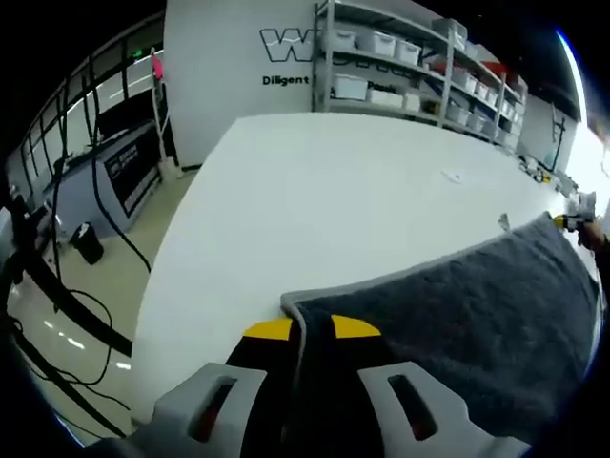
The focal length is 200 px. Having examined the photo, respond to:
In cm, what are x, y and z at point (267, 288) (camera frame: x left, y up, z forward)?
(3.1, -4.5, 14.4)

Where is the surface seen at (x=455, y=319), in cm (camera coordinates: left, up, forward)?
(-10.5, -6.5, 10.6)

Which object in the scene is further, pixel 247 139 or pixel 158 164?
pixel 158 164

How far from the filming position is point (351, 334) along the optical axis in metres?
0.09

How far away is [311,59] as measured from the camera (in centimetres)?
172.7

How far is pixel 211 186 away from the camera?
10.25 inches

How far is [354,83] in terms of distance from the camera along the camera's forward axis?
170.4 centimetres

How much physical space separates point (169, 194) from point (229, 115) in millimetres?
1107

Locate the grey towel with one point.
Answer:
(477, 315)

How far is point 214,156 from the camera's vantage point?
1.155 ft

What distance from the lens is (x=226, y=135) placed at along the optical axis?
47.3 centimetres

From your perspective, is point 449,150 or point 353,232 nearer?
point 353,232

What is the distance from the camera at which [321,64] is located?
1.76m

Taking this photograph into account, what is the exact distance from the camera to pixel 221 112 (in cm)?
189.4

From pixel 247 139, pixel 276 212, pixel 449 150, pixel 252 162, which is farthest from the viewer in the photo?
pixel 449 150

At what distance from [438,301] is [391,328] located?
0.05 metres

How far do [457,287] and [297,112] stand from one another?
247.5 cm

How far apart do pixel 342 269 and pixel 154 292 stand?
0.535ft
